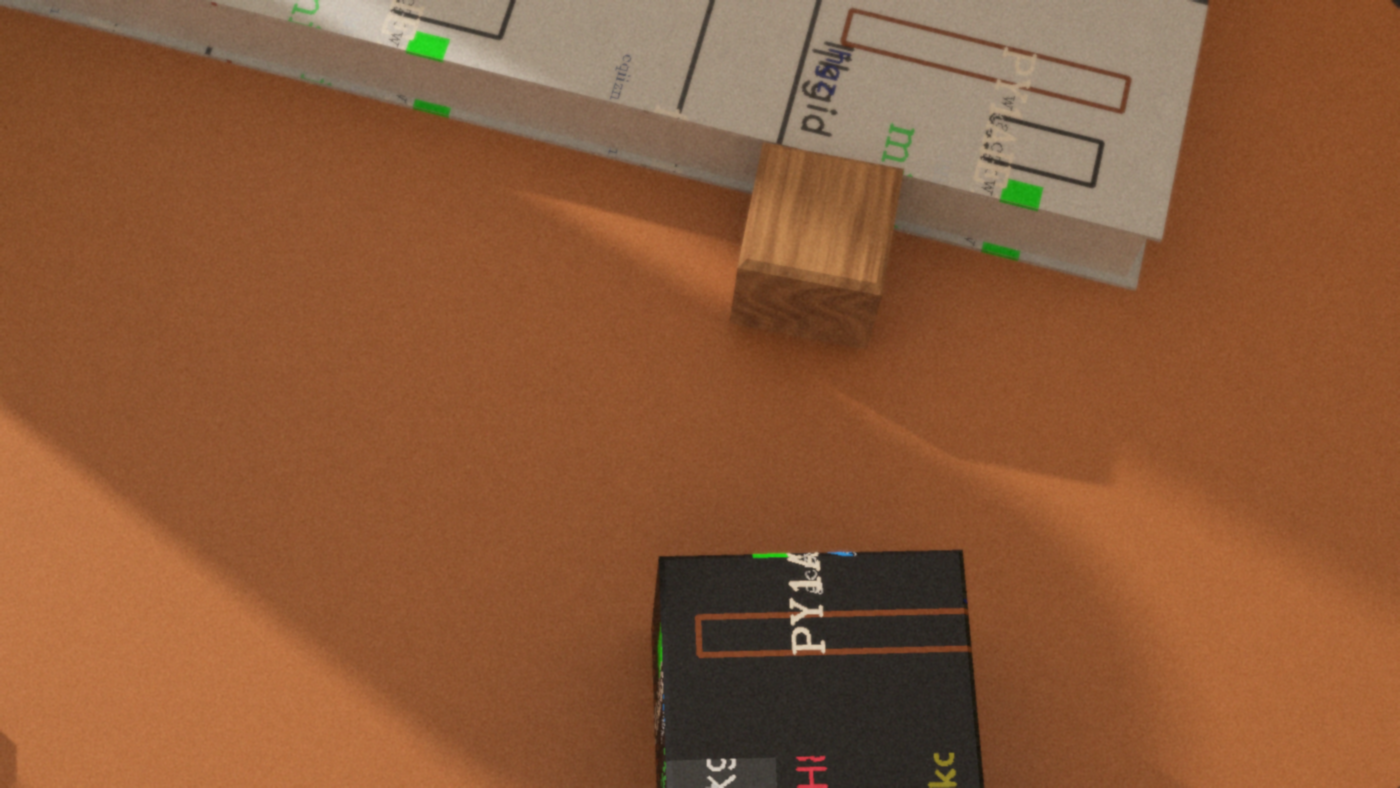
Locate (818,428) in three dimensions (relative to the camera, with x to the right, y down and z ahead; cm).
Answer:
(1.9, 0.6, 36.4)

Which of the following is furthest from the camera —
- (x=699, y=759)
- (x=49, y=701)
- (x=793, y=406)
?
(x=793, y=406)

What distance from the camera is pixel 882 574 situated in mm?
317

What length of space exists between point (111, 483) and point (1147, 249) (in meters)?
0.173

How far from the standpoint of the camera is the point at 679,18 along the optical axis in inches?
14.61

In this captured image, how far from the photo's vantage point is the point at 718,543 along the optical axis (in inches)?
13.99

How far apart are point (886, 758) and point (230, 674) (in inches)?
4.06

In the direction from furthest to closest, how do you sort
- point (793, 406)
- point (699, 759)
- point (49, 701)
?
point (793, 406) → point (49, 701) → point (699, 759)

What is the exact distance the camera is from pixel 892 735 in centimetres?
30.8

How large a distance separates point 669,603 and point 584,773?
0.040m

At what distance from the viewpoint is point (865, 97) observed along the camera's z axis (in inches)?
14.45

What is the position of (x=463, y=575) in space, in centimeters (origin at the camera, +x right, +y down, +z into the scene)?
(-3.7, 2.8, 35.1)

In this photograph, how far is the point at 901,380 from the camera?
0.368m

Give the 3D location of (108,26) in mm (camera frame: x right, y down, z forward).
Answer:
(-101, -62, 385)

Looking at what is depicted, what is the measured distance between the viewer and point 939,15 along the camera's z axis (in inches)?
14.72

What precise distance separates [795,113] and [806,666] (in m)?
0.098

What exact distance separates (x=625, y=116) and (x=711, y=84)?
15mm

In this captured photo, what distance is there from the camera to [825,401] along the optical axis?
1.200 ft

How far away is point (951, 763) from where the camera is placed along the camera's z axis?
307mm

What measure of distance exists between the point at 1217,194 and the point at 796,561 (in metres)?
0.115

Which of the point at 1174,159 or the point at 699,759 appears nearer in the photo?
the point at 699,759

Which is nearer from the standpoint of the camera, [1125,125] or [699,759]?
[699,759]
